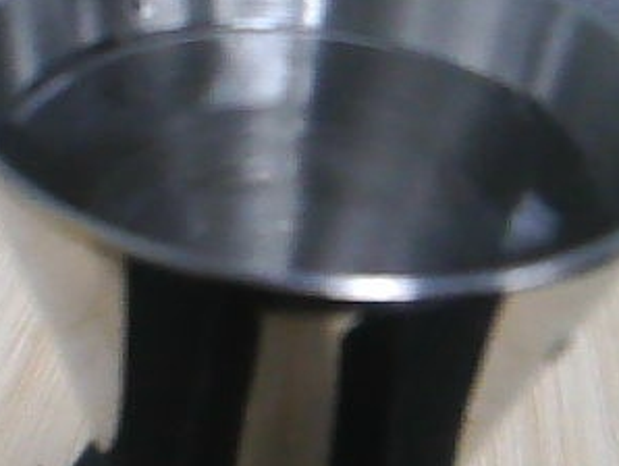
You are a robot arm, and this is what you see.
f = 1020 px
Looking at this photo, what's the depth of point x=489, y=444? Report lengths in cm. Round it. 20 centimeters
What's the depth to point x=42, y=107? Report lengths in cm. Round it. 8 centimeters
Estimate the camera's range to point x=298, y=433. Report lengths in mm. 62 millimeters
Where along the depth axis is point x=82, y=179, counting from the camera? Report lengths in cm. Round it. 9 centimeters
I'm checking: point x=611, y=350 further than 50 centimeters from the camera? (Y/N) N
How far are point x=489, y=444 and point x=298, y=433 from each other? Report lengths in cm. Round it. 14 centimeters
